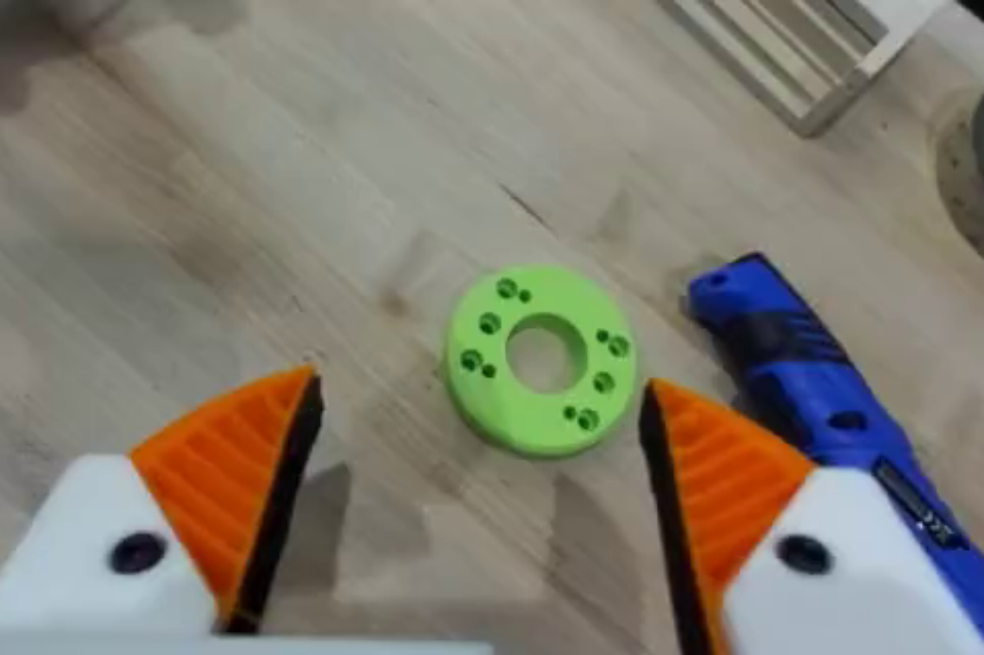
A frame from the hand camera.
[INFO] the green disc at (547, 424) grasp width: 8.7 centimetres
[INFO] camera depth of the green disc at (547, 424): 32.4 centimetres
